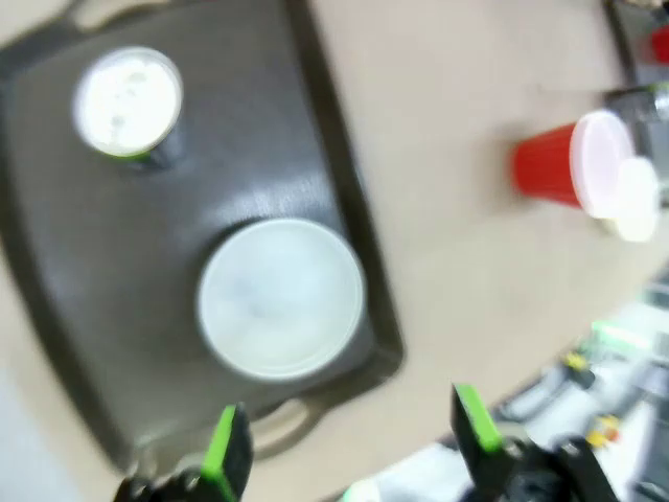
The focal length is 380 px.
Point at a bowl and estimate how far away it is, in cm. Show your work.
Position in the image: (280, 298)
Edge pixels: (198, 299), (364, 299)
Apparent size = 364 - 198 = 166 px
Real size ≈ 13.7 cm
Depth = focal length * real size / apparent size = 380 * 13.7 / 166 = 31.4 cm
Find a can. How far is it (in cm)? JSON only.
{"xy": [129, 105], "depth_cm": 13.0}
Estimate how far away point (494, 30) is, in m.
0.356
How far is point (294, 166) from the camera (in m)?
0.296
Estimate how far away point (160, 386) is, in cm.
28.0
